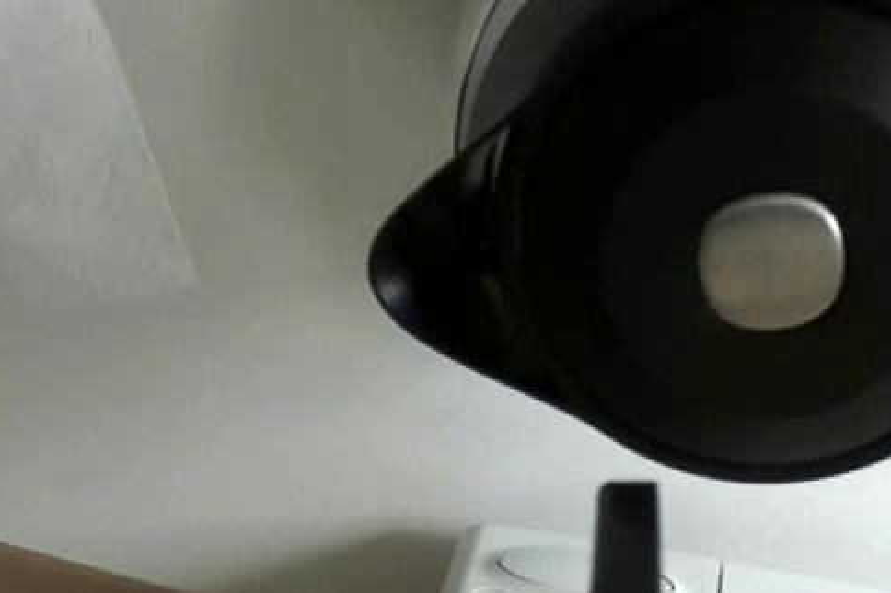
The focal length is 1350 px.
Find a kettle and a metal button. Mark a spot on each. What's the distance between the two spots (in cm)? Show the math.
Kettle: at (838, 148), depth ≈ 23.9 cm
Metal button: at (772, 234), depth ≈ 24.7 cm
Offset in the image plane ≈ 1.8 cm
Depth offset = 24.7 - 23.9 = 0.8 cm
Total distance = sqrt(offset in the image plane^2 + depth offset^2) = sqrt(1.8^2 + 0.8^2) = 2.0 cm
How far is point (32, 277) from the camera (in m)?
0.505
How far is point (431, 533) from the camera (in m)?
0.554
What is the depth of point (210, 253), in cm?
50.5
